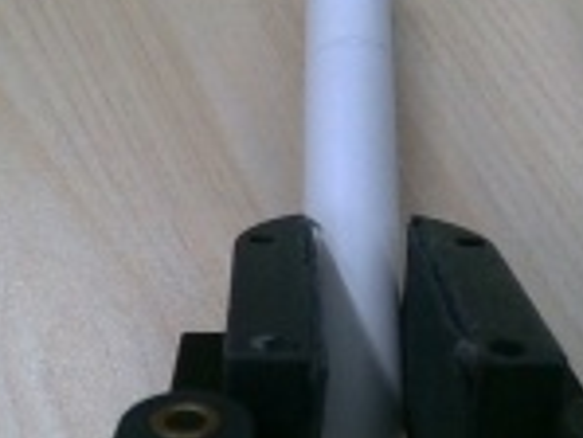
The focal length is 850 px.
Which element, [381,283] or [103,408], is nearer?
[381,283]

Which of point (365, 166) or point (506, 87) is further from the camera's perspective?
point (506, 87)

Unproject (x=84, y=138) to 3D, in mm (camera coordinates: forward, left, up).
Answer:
(142, 35, 13)

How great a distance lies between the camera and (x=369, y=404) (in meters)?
0.089

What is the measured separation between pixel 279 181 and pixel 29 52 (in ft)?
0.175

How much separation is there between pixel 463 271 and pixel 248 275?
0.021 meters

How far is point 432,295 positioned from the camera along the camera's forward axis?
0.084 metres

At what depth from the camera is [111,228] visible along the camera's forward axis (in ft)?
0.441

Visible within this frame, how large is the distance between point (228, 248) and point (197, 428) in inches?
2.51

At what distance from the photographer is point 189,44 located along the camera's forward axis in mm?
149

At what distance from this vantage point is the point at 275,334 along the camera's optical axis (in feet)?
0.245

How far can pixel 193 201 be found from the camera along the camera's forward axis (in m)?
0.135

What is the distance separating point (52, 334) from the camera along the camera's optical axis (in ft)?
0.417

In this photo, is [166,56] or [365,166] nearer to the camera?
[365,166]

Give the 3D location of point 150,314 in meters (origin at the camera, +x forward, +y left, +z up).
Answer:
(0.127, 0.021, -0.014)

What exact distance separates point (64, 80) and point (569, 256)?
0.291ft

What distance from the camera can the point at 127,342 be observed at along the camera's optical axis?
126 millimetres

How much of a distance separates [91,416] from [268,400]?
0.058m

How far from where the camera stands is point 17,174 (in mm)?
140

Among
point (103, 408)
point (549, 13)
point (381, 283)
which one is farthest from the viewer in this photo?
point (549, 13)

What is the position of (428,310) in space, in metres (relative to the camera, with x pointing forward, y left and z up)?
(0.084, -0.013, -0.009)

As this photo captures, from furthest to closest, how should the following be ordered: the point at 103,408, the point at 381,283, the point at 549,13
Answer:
the point at 549,13
the point at 103,408
the point at 381,283

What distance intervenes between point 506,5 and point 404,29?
1.8 centimetres
